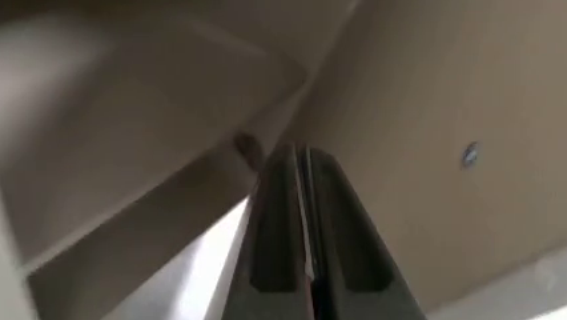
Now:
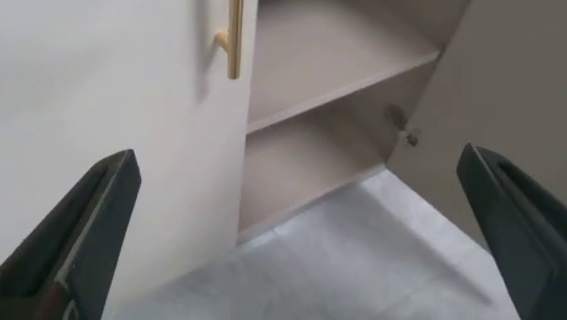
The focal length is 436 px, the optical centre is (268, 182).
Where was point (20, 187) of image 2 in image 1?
out of view
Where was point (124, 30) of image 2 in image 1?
out of view
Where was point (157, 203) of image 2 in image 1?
out of view
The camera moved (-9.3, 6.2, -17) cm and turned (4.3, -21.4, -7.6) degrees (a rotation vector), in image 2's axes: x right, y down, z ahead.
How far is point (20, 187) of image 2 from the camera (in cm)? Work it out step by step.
In image 1: out of view, so can't triangulate
Depth ≈ 40.6 cm
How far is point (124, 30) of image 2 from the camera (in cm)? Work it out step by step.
In image 1: out of view, so can't triangulate
Depth ≈ 33.8 cm
